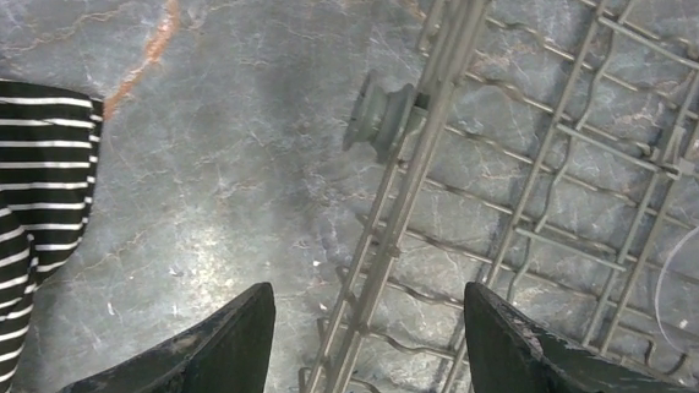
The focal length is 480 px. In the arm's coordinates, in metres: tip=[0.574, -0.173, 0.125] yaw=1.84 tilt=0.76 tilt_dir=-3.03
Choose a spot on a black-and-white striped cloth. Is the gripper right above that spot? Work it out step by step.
Black-and-white striped cloth: at (25, 218)
Going straight down, the gripper lands at: (340, 241)
Gap right in the picture ~ -0.142 m
Gap up in the picture ~ 0.017 m
Picture right, in the arm's axes = (cos(yaw), sin(yaw)) = (cos(1.84), sin(1.84)) = (-0.266, 0.964)
Picture up, in the arm's axes = (-sin(yaw), cos(yaw)) = (-0.964, -0.266)
Move = gap right * picture right + gap up * picture up = -0.142 * (-0.266, 0.964) + 0.017 * (-0.964, -0.266) = (0.021, -0.141) m
New position = tip + move = (0.574, -0.173) + (0.021, -0.141) = (0.595, -0.314) m
Length of the move = sqrt(0.021**2 + (-0.141)**2) = 0.143 m
Lined up (within 0.02 m)? 0.143 >= 0.02, so no
